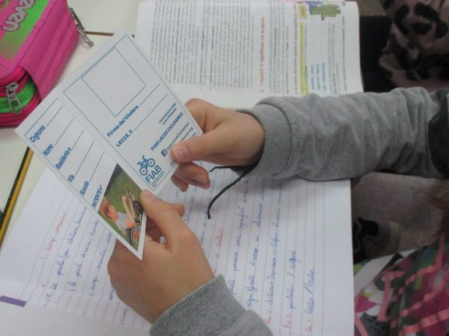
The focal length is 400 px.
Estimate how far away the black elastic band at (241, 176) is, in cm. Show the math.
Endpoints: (254, 165), (207, 218)
True size ≈ 9.1 cm
Size in pixels = √((254 - 207)² + (218 - 165)²) = 71 px
Distance from the camera = focal length × true size / size in pixels = 400 × 9.1 / 71 = 51.3 cm
